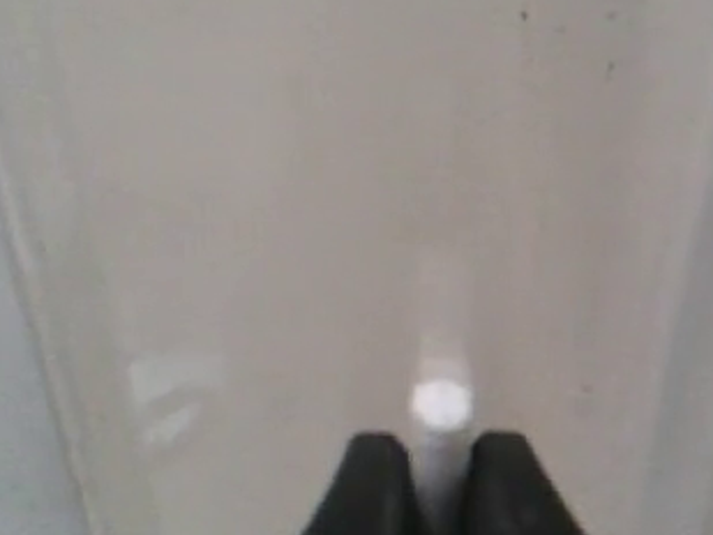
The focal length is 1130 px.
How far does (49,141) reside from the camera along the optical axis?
3.80 inches

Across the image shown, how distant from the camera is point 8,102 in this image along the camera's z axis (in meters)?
0.09

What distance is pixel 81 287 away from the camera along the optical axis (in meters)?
0.11

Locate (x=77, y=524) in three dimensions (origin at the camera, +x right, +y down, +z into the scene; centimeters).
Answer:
(-2.8, 2.6, 12.2)

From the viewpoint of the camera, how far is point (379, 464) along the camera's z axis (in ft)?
0.35

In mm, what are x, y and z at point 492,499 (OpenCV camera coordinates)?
(12, 20, 99)

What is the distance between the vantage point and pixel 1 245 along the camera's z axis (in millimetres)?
99

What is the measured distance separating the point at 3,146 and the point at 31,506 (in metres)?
0.04

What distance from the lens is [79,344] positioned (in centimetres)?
11.0

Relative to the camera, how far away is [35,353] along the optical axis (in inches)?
4.21

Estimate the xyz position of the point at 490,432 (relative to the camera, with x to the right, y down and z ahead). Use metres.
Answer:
(0.014, 0.018, 0.123)

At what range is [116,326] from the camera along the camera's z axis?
110 millimetres

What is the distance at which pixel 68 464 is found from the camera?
0.384 feet
